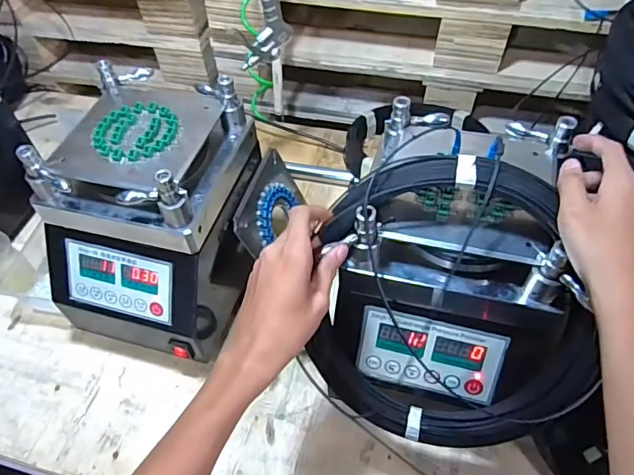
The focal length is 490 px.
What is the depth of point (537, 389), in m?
0.460
